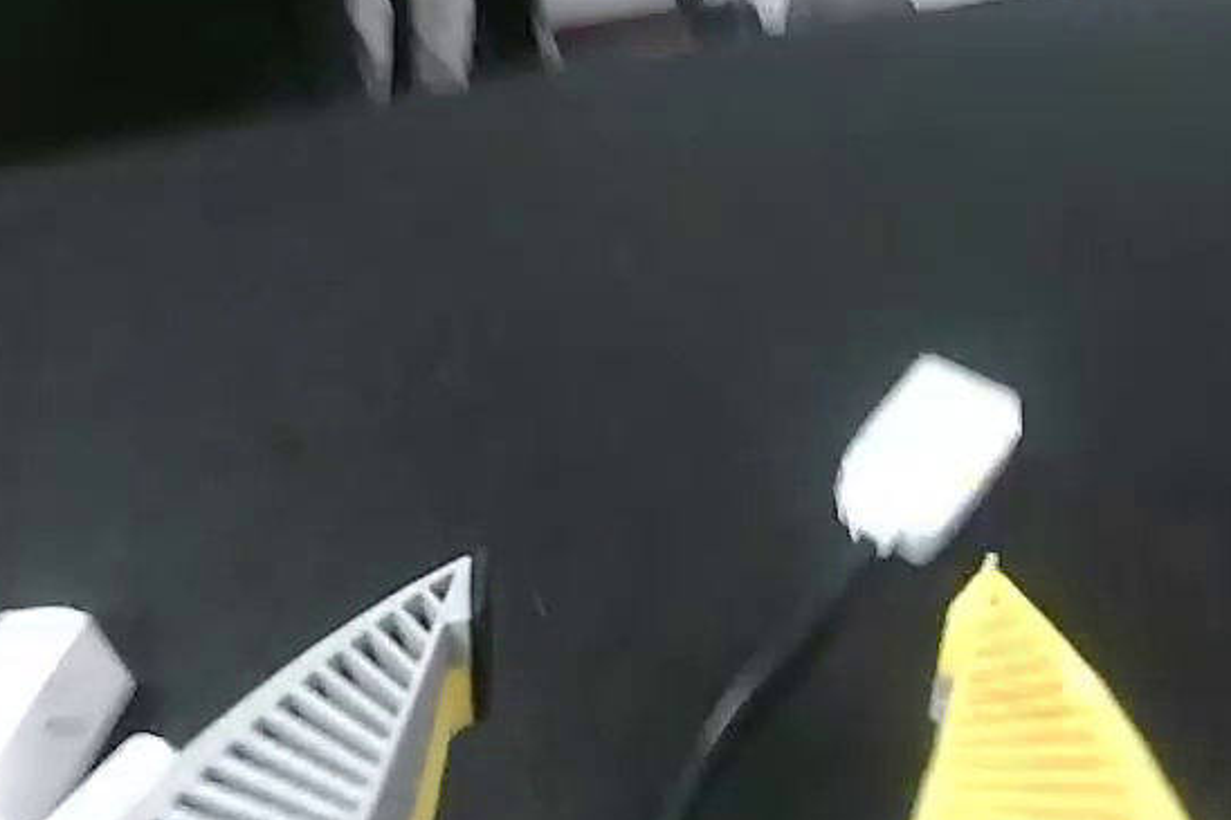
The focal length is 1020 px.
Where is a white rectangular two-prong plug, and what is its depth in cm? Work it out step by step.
Pixel: (928, 454)
Edges: (866, 540), (981, 376)
Apparent span = √((981 - 866)² + (540 - 376)²) = 200 px
Physical span ≈ 5.1 cm
Distance from the camera = focal length × physical span / apparent span = 1020 × 5.1 / 200 = 26.0 cm
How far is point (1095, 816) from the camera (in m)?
0.083
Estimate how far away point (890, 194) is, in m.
0.340
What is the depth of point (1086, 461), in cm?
27.3
